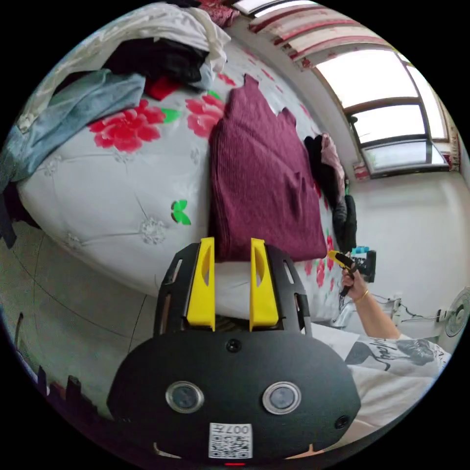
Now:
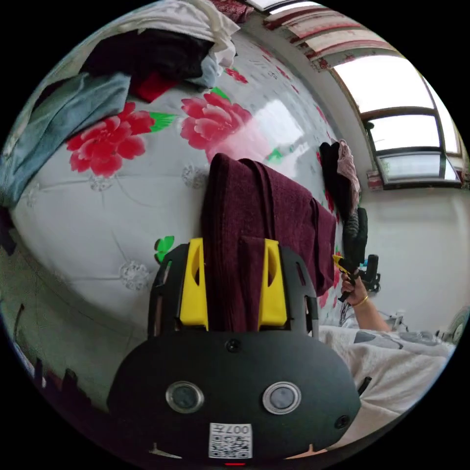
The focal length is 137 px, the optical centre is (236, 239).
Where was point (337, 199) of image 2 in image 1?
[324, 187]
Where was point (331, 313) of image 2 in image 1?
[329, 295]
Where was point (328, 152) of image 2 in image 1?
[312, 145]
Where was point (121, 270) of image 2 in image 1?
[141, 225]
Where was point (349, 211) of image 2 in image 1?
[336, 198]
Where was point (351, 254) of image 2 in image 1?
[342, 239]
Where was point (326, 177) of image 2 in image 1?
[312, 168]
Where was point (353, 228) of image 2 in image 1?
[342, 213]
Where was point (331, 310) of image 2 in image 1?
[329, 292]
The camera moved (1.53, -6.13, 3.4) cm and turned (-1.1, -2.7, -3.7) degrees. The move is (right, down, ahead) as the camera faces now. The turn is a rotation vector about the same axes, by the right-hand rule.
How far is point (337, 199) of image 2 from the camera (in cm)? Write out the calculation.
In image 1: (324, 187)
Lens distortion: too large to triangulate
Depth ≈ 54.5 cm
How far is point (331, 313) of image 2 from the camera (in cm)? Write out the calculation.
In image 1: (329, 295)
Lens distortion: too large to triangulate
Depth ≈ 57.7 cm
